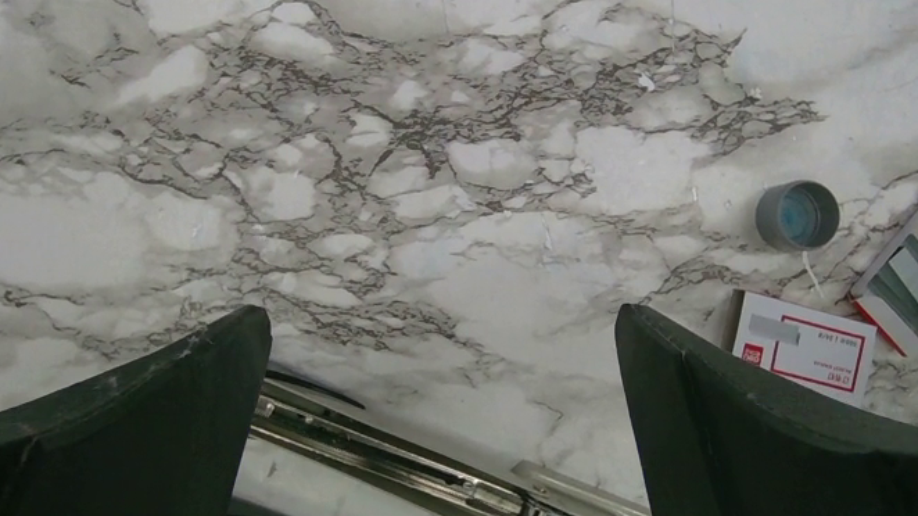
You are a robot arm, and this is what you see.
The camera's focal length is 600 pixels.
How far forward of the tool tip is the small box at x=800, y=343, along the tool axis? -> Approx. 5.8 centimeters.
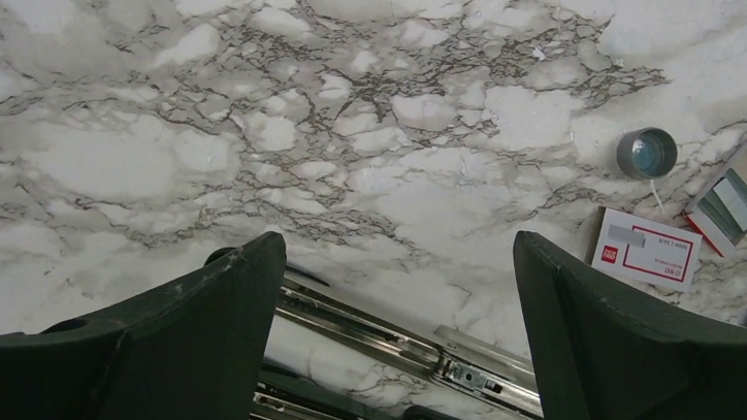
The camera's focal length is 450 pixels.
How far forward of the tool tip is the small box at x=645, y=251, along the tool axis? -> Approx. 6.6 centimeters.
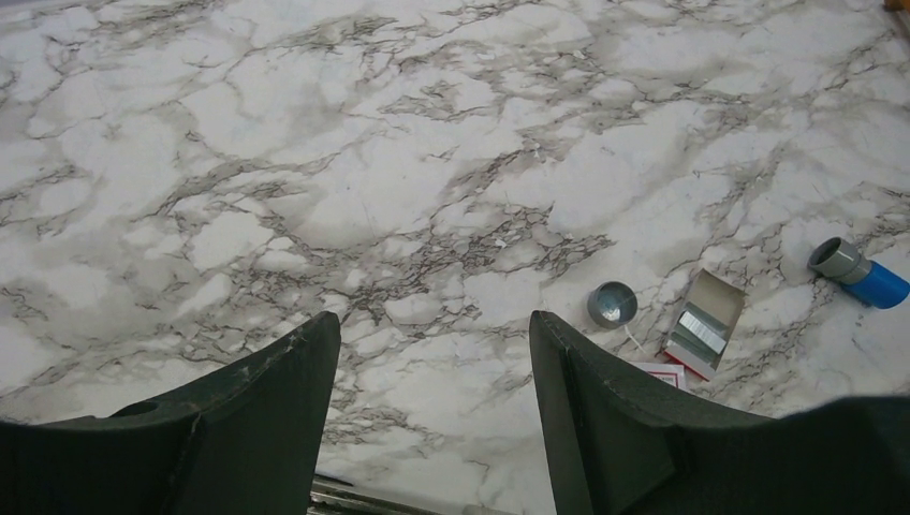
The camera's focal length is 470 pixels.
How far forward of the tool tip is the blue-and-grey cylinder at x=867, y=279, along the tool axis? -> Approx. 13.1 centimeters.
